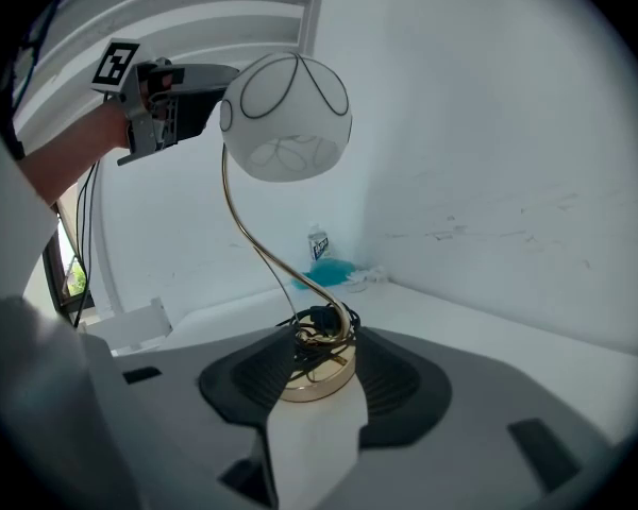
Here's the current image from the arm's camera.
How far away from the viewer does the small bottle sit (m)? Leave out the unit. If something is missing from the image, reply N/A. 0.525
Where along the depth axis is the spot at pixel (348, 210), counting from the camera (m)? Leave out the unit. 0.529
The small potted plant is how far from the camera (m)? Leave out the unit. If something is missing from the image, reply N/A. N/A
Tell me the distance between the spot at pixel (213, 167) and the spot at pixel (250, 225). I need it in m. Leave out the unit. 0.242
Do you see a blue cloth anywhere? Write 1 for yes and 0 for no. 1
